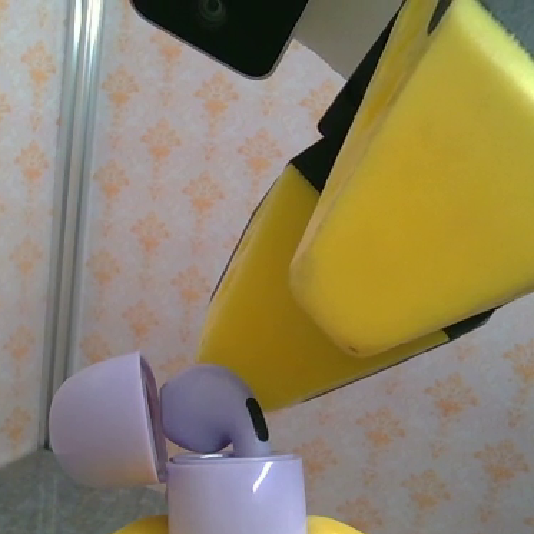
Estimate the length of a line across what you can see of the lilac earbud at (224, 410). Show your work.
True size: about 1.5 cm
Edges: (162, 410), (261, 410)
Size in pixels = 261 - 162 = 99 px
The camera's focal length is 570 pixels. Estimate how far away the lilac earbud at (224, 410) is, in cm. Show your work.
Depth = focal length * true size / size in pixels = 570 * 1.5 / 99 = 8.6 cm
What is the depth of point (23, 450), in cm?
85.6
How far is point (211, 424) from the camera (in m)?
0.081
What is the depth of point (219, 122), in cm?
70.8
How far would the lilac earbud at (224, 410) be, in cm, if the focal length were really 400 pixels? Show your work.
Depth = focal length * true size / size in pixels = 400 * 1.5 / 99 = 6.1 cm
